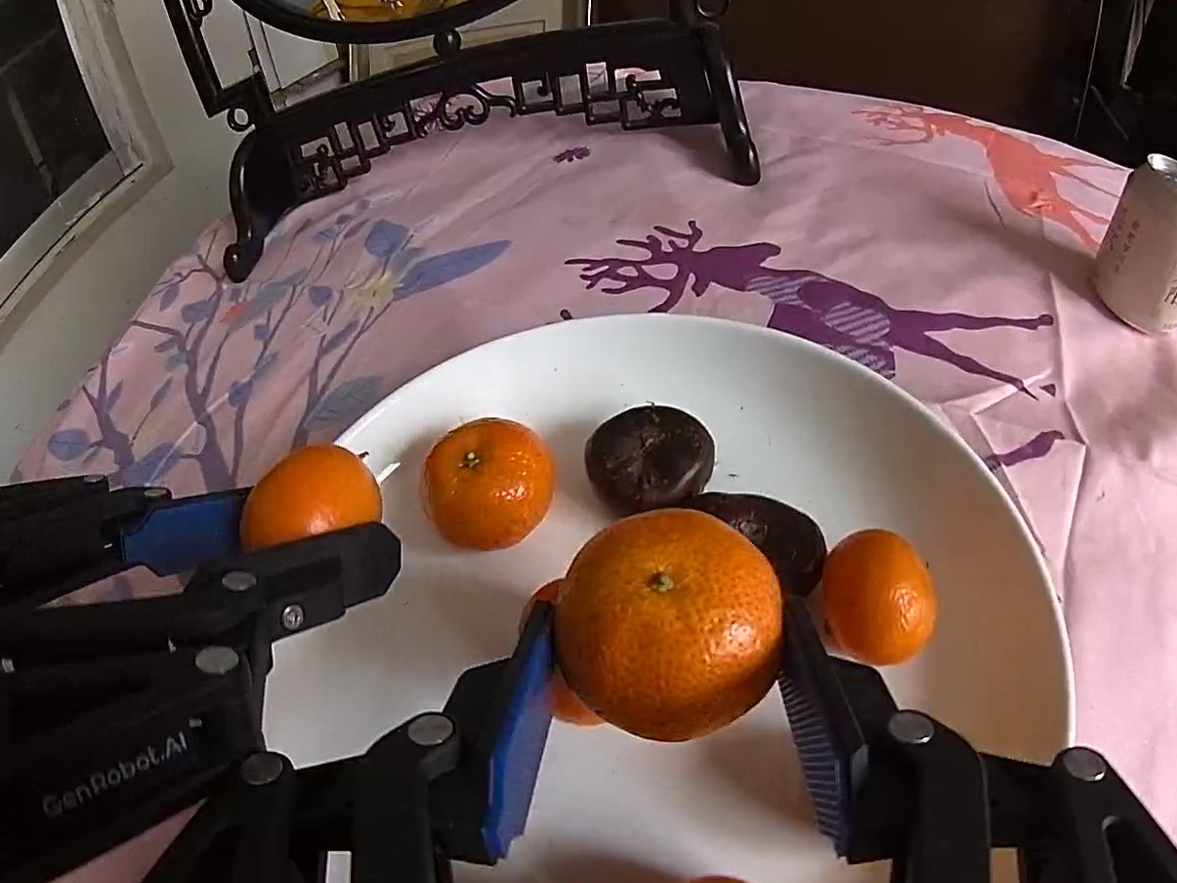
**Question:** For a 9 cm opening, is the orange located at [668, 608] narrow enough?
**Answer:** yes

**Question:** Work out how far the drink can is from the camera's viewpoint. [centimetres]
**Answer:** roughly 21.4 cm

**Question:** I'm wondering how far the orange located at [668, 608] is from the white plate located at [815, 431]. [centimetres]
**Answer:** roughly 11.9 cm

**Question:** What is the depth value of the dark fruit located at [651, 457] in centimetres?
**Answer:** roughly 19.0 cm

